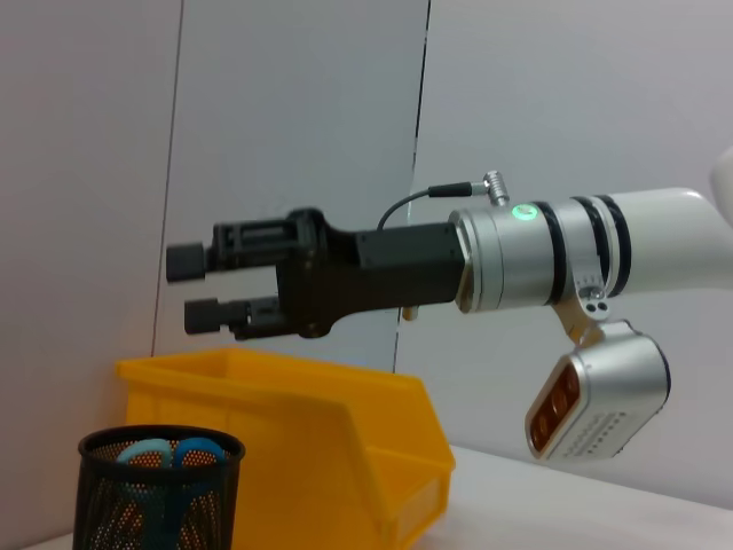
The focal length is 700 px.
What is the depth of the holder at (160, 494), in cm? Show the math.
Real size ≈ 7.5 cm
Opposite edges: (78, 487), (237, 487)
Size in pixels = 237 - 78 = 159 px
Distance from the camera = focal length * real size / size in pixels = 700 * 7.5 / 159 = 33.0 cm
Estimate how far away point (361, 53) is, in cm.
76.5
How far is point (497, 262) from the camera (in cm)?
36.6
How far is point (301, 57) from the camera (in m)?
0.67
